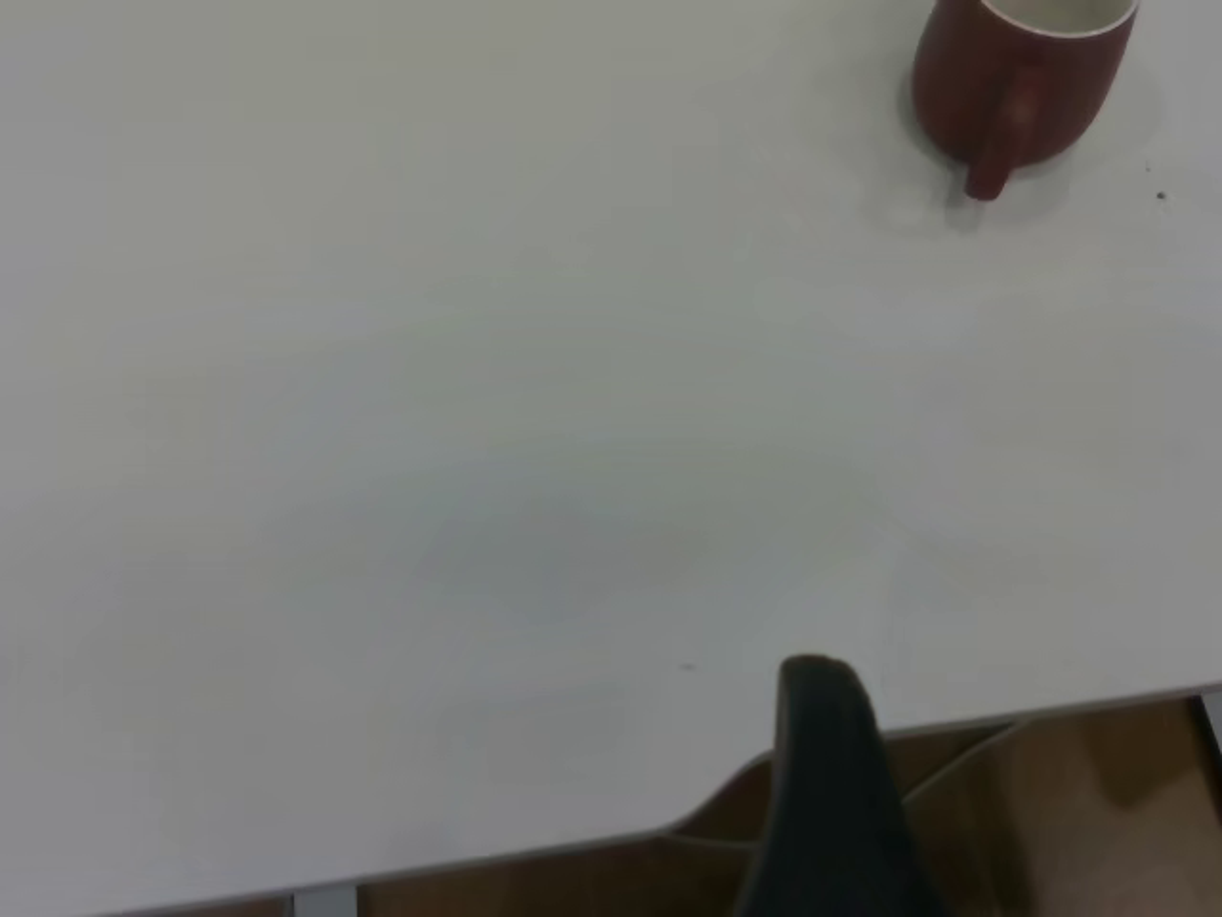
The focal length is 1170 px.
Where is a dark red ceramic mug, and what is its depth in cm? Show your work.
Pixel: (1012, 75)
Endpoints: (913, 100), (1104, 100)
Size in the image = 1104 - 913 = 191 px
Physical size ~ 8.7 cm
Distance = focal length * physical size / size in the image = 1170 * 8.7 / 191 = 53.3 cm
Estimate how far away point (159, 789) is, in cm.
44.3
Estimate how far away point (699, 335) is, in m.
0.53
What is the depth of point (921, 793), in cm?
130.8
